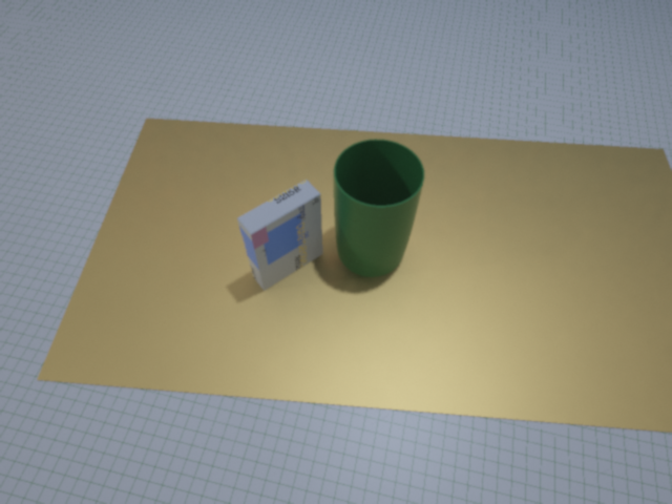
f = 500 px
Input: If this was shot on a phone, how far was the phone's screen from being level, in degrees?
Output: around 33 deg
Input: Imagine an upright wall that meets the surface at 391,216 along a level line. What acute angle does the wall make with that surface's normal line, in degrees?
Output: around 90 deg
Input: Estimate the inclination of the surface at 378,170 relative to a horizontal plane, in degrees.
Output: around 89 deg
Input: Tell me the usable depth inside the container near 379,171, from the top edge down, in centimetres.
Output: around 10.4 centimetres
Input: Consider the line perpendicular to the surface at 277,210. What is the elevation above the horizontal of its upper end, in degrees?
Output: around 89 deg
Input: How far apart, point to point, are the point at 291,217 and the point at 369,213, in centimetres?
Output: around 6.5 centimetres
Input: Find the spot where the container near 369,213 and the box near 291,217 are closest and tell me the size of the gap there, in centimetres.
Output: around 1.1 centimetres
